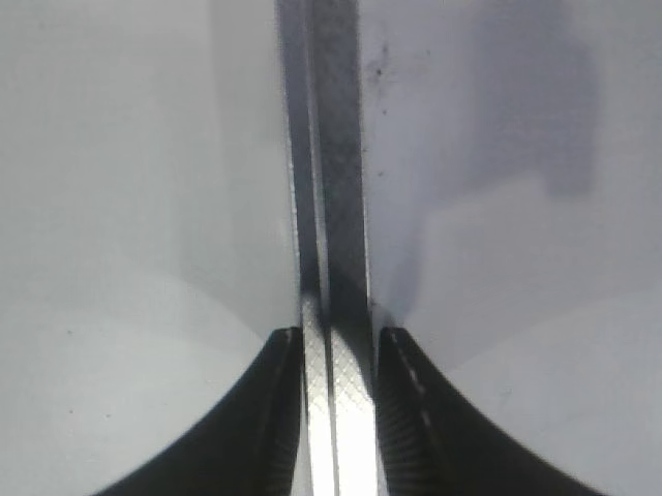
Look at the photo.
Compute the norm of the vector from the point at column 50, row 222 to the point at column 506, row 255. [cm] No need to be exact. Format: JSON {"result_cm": 10}
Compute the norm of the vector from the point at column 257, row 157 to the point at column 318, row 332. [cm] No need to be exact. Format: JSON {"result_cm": 4}
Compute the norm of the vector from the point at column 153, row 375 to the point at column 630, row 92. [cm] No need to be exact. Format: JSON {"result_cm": 12}
